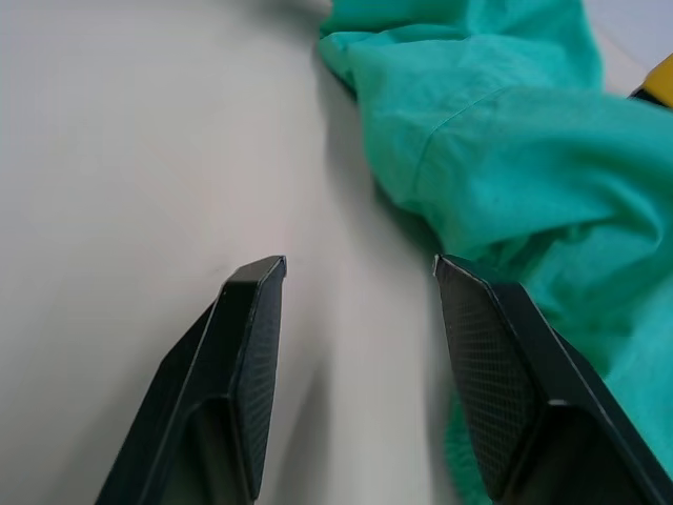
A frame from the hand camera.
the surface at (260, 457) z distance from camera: 74 millimetres
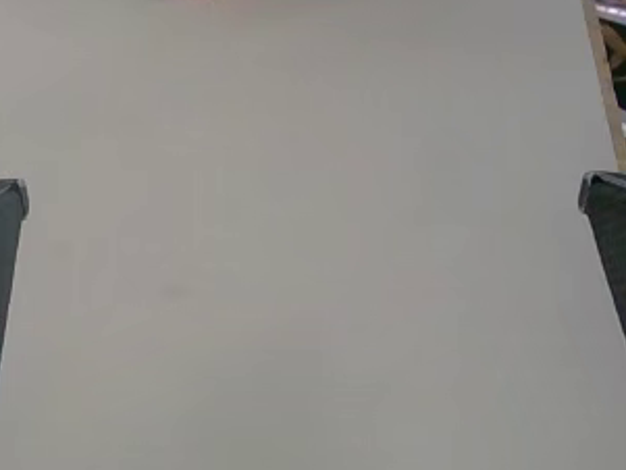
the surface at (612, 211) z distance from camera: 99 millimetres
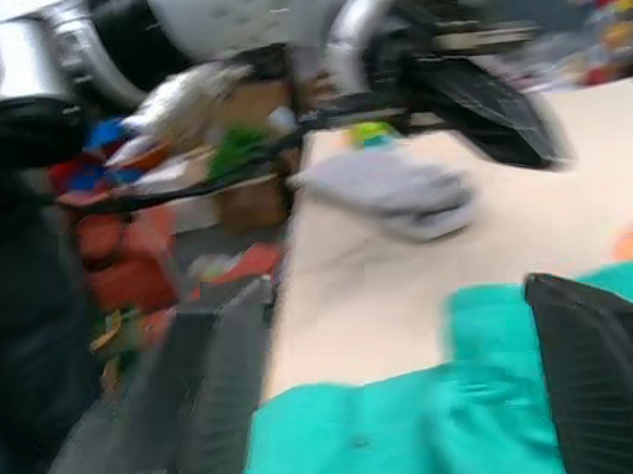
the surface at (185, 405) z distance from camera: 63 millimetres
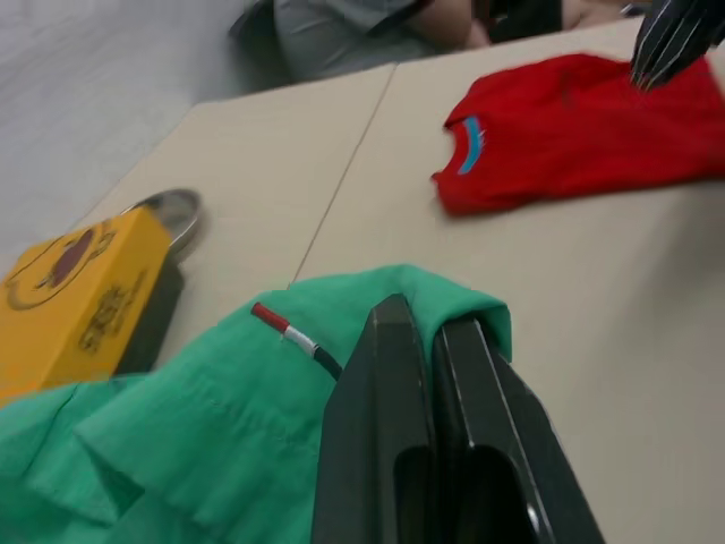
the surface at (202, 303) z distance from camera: 404 millimetres
